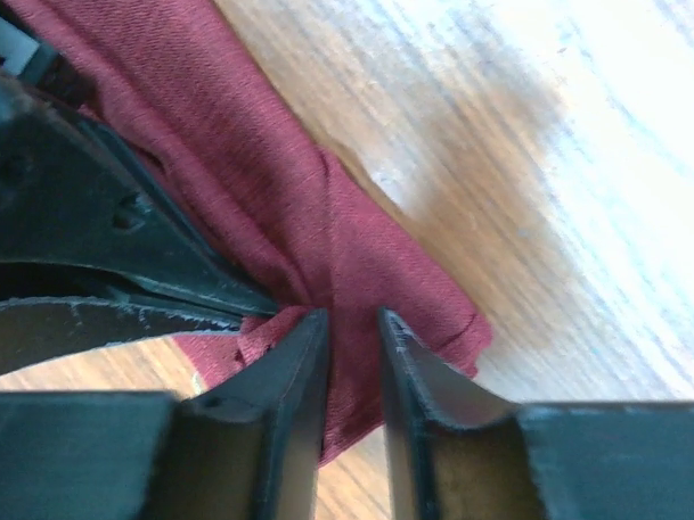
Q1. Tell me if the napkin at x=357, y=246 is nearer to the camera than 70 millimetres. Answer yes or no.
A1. no

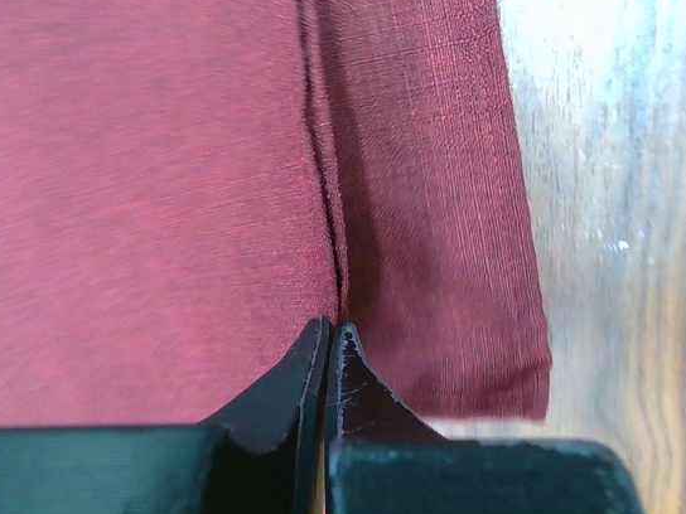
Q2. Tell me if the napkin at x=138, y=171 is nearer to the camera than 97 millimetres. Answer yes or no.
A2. no

